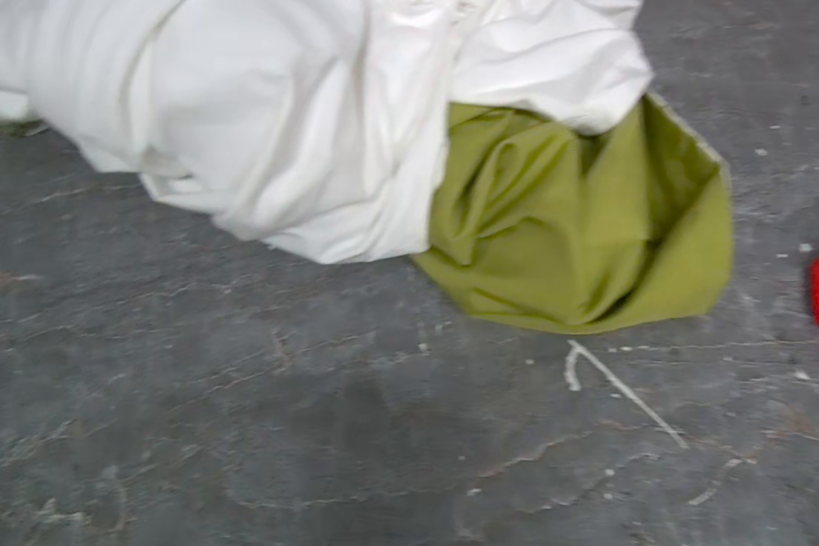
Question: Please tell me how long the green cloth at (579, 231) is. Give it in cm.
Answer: 13.8

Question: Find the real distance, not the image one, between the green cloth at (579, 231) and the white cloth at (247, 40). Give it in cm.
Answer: 14.8

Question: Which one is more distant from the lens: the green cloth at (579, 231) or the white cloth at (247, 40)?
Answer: green cloth

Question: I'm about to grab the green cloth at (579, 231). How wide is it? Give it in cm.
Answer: 9.2

